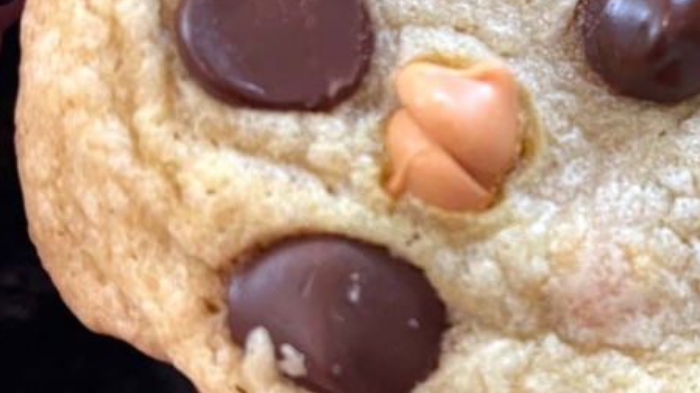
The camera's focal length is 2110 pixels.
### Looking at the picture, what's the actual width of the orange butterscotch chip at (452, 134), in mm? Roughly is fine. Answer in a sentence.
A grasp on the orange butterscotch chip at (452, 134) requires a jaw opening of about 10 mm.

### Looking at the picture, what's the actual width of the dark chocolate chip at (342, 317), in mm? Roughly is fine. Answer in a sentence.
A grasp on the dark chocolate chip at (342, 317) requires a jaw opening of about 11 mm.

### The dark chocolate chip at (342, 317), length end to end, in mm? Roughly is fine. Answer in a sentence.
The object referred to as the dark chocolate chip at (342, 317) is roughly 16 mm long.

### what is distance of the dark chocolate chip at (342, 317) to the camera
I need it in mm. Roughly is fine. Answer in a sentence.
The depth of the dark chocolate chip at (342, 317) is 148 mm.

